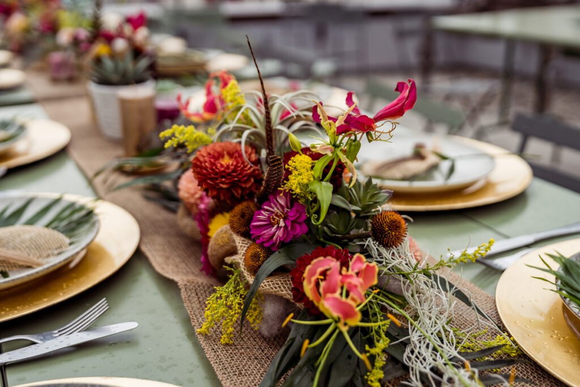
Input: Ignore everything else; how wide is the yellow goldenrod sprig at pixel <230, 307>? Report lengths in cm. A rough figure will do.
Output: Approximately 7 cm.
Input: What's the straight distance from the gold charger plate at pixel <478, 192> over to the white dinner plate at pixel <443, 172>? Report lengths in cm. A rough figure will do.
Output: Approximately 8 cm.
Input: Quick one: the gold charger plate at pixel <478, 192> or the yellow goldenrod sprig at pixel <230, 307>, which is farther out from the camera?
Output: The gold charger plate.
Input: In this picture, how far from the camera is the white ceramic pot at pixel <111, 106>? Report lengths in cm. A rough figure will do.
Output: Approximately 171 cm.
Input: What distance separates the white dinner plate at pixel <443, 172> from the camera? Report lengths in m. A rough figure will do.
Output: Approximately 1.41 m.
